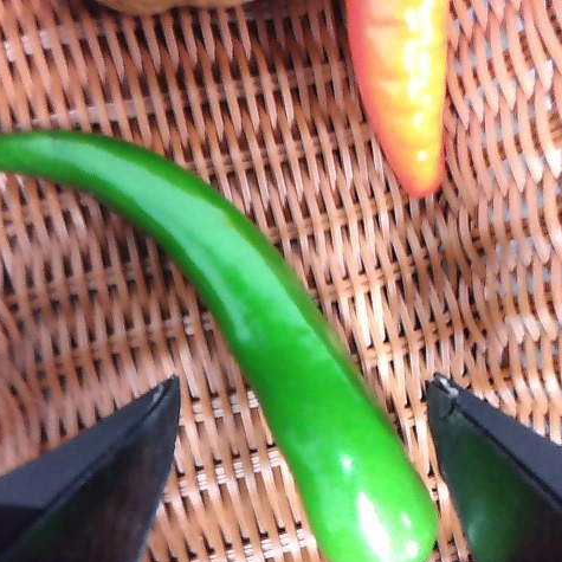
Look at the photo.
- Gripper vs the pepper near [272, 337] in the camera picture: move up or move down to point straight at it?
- Up.
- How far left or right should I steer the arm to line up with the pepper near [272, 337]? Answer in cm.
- 0.8 cm to the left.
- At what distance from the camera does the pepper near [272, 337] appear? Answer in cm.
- 13.0 cm.
